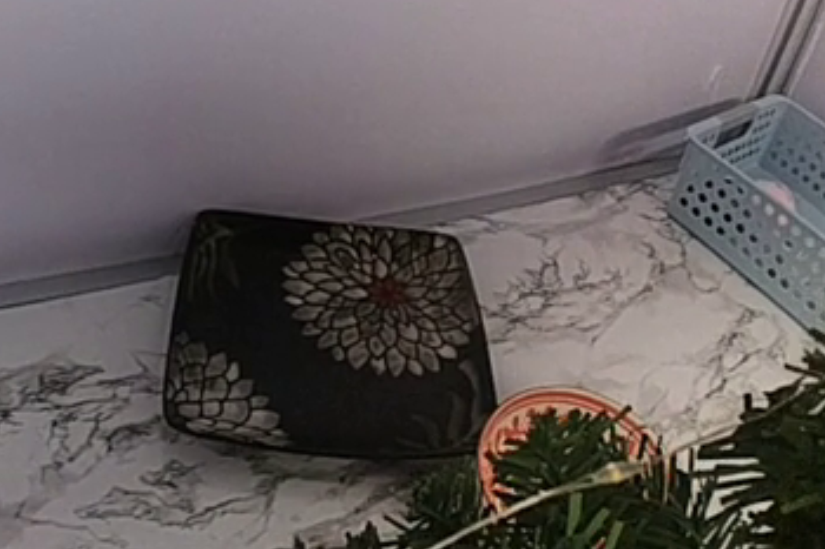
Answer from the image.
Where, right or left, would the light-blue perforated basket seen at (743, 189) be in a top-bottom flipped copy of the picture?
Right.
The light-blue perforated basket seen at (743, 189) sits toward which compass direction, east or west, if this photo was taken with the camera level and looking south?
West.
